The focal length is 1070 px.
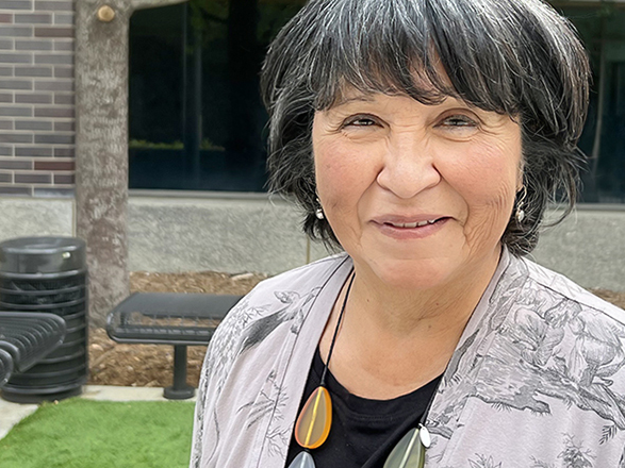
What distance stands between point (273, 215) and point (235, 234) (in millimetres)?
390

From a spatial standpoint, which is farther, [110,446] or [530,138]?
[110,446]

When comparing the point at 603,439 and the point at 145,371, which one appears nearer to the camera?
the point at 603,439

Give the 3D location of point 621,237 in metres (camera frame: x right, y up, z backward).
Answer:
(2.72, -0.03, -9.33)

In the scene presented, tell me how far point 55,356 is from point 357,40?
4.88 meters

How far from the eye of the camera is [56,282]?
6.14 meters

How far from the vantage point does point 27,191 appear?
31.7ft

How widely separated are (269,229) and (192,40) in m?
1.93

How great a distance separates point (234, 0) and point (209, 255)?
2.35 m

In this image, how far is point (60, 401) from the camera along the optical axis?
607 cm

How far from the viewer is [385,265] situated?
1626 millimetres

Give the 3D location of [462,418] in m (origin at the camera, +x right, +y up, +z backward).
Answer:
(0.22, -0.27, -1.57)

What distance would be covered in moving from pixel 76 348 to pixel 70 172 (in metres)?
3.69

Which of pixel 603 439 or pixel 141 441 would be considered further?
pixel 141 441

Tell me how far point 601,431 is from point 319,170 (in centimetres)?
57

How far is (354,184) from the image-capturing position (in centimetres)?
162

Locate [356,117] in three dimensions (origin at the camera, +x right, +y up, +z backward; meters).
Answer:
(0.07, 0.17, -1.59)

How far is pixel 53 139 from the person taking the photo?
31.4ft

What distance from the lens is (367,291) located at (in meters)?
1.81

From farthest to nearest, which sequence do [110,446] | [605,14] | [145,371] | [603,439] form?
[605,14] > [145,371] > [110,446] > [603,439]

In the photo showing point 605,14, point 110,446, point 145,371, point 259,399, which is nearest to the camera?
point 259,399

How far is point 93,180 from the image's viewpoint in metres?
7.10

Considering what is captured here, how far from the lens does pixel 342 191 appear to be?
1640mm
